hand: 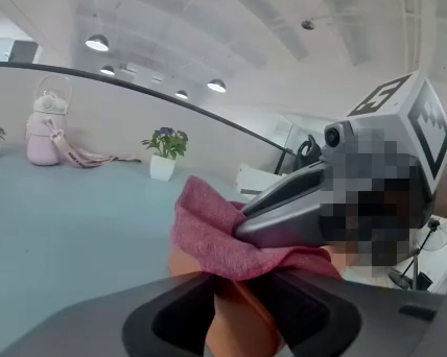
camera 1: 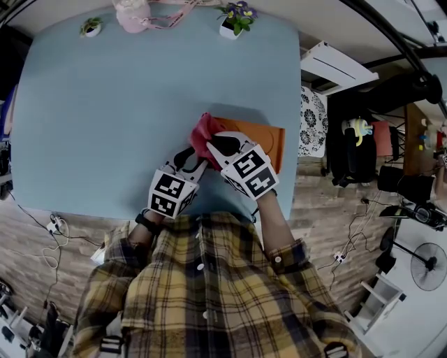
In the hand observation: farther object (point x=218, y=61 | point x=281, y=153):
point x=218, y=61
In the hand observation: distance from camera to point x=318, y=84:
2818 mm
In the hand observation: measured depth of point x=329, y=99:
2664 mm
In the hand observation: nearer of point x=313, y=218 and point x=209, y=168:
point x=313, y=218
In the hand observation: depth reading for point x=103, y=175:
344 mm
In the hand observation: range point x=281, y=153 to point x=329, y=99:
2823 mm
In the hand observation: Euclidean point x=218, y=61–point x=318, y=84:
2915 mm
